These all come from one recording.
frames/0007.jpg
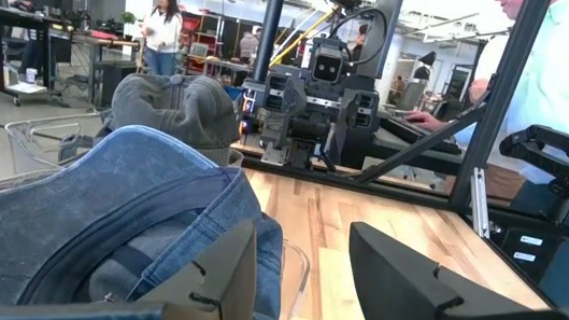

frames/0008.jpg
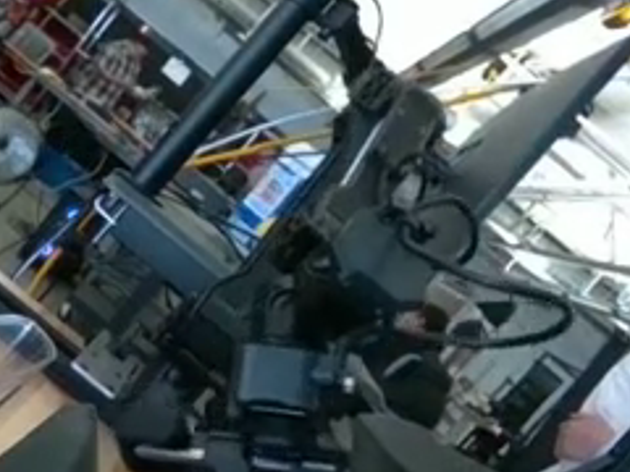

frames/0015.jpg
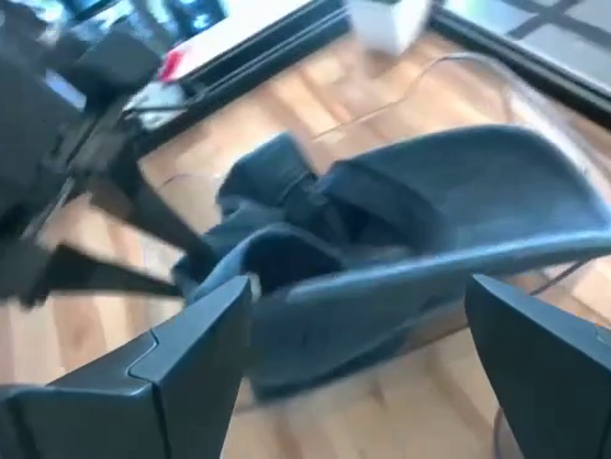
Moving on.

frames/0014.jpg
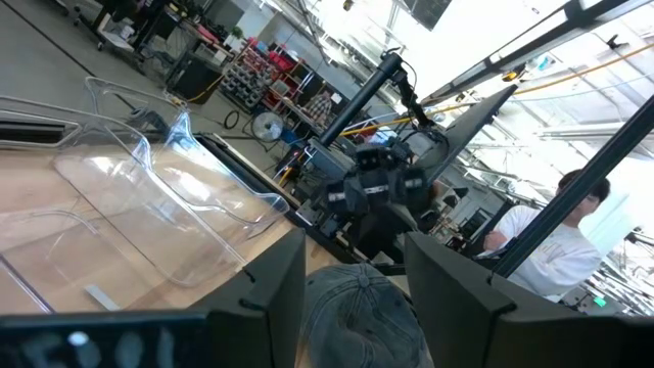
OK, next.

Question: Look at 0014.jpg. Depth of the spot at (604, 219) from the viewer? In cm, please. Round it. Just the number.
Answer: 307

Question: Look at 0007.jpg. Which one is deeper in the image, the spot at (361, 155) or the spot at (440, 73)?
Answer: spot at (440, 73)

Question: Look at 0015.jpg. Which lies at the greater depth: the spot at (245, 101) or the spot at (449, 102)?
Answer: spot at (245, 101)

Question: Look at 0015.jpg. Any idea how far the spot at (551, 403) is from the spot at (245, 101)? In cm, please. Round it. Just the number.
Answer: 48

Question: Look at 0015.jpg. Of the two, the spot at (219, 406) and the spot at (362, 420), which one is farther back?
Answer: spot at (362, 420)

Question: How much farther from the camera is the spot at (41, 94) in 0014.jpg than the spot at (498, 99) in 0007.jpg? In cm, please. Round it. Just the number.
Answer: 136

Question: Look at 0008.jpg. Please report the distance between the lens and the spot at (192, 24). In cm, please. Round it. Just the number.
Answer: 464

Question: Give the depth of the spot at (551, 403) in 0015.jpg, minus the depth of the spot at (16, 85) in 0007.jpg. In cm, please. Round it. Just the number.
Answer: -339

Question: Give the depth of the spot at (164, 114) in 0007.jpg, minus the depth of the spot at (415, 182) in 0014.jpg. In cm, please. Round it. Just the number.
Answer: -16

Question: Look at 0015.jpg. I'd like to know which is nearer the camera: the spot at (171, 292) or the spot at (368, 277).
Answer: spot at (368, 277)

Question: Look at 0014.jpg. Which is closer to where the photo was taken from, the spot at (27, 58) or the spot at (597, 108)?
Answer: spot at (27, 58)

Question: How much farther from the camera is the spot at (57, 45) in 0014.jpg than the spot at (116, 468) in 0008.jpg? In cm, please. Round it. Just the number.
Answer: 213

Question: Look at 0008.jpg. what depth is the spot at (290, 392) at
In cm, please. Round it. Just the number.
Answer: 47

